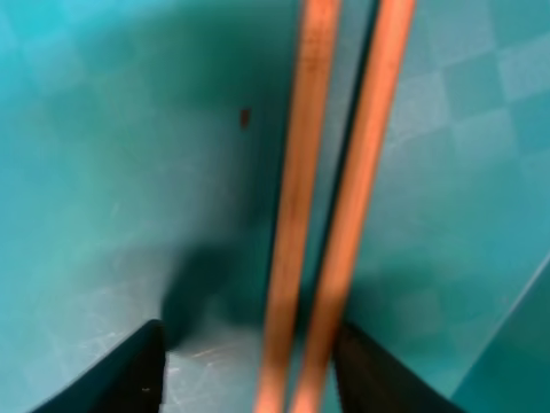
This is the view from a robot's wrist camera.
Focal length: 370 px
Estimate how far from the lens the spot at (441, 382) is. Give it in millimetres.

About 105 millimetres.

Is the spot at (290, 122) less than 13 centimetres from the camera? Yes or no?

Yes.

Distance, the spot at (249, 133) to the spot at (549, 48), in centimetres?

About 7 centimetres.

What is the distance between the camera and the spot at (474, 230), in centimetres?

About 10 centimetres.

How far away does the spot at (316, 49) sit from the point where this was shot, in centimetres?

About 8 centimetres.

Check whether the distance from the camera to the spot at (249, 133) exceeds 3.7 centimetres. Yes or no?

Yes.

